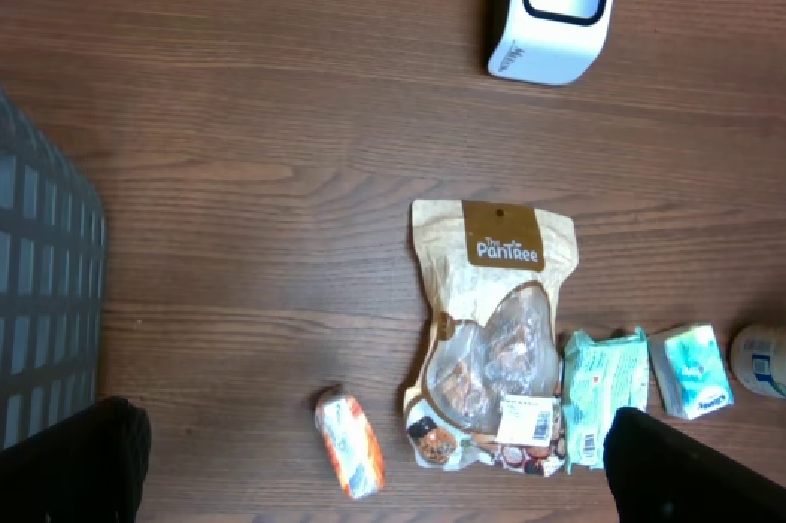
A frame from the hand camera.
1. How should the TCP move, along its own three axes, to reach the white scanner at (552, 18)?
The fingertips will meet the white scanner at (552, 18) after a gripper-frame move of 148 millimetres to the right, 74 millimetres up and 372 millimetres forward.
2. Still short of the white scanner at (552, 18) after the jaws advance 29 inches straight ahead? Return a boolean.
False
